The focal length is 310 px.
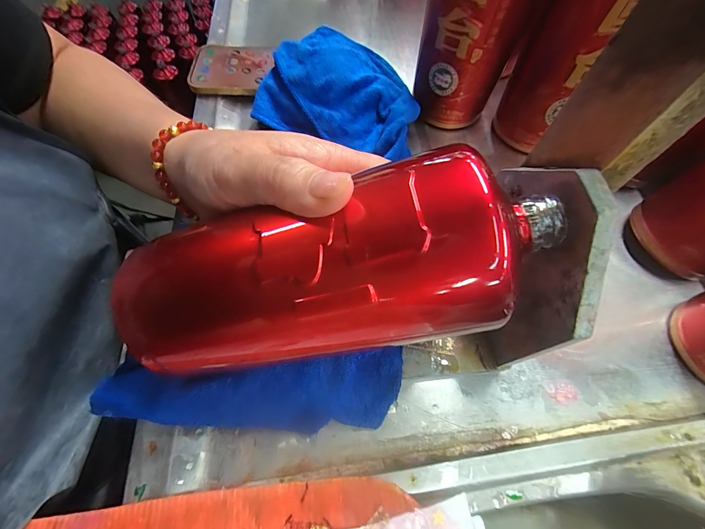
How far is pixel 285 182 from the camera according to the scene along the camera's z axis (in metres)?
0.117

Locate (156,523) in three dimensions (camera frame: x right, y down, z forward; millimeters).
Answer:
(-106, 140, 170)

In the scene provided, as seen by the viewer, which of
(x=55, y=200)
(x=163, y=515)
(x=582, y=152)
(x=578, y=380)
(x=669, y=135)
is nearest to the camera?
(x=669, y=135)

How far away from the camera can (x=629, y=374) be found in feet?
0.710

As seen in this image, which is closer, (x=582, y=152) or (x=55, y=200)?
(x=582, y=152)

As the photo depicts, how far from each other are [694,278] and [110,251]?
42.7 cm

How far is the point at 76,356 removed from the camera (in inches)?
8.21

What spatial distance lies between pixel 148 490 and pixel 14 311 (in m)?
0.119

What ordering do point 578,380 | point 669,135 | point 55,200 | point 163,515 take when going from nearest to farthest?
1. point 669,135
2. point 163,515
3. point 55,200
4. point 578,380

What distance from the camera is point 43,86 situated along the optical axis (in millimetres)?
229

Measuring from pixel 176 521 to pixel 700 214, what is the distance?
1.250ft

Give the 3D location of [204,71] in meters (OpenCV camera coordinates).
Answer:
(-0.155, -0.203, 0.330)

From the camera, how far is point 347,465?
0.193 m

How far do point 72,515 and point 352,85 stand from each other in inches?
14.14

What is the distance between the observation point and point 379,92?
29.3cm

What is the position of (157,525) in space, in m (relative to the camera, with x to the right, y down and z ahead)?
(-0.105, 0.141, 0.169)

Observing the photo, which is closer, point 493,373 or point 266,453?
point 266,453

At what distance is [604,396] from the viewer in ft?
0.688

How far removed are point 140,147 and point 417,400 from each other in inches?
9.55

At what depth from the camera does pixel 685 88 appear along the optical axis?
98 mm

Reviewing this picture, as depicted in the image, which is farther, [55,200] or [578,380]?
[578,380]

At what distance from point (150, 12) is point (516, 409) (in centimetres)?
146.5

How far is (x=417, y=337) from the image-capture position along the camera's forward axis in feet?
0.468
